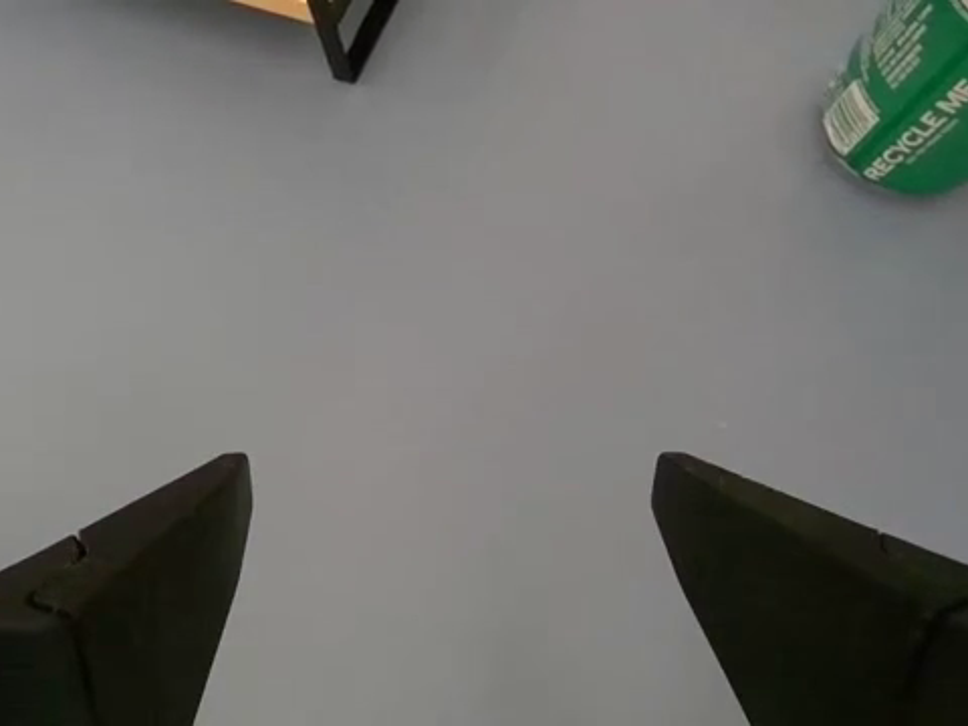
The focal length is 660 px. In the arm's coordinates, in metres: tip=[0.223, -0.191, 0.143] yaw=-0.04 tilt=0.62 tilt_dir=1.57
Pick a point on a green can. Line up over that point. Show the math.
Green can: at (926, 109)
Spot straight below the gripper: (431, 522)
Offset right in the picture ≈ 0.159 m
Offset up in the picture ≈ 0.124 m
Picture right, in the arm's axes = (cos(yaw), sin(yaw)) = (cos(-0.04), sin(-0.04)) = (0.999, -0.040)
Picture up, in the arm's axes = (-sin(yaw), cos(yaw)) = (0.040, 0.999)
Move = offset right · picture right + offset up · picture up = 0.159 · (0.999, -0.040) + 0.124 · (0.040, 0.999) = (0.164, 0.118) m
New position = tip + move = (0.223, -0.191) + (0.164, 0.118) = (0.387, -0.073) m
Length of the move = √(0.164² + 0.118²) = 0.202 m
Lined up already (within 0.02 m)? 0.202 ≥ 0.02, so no
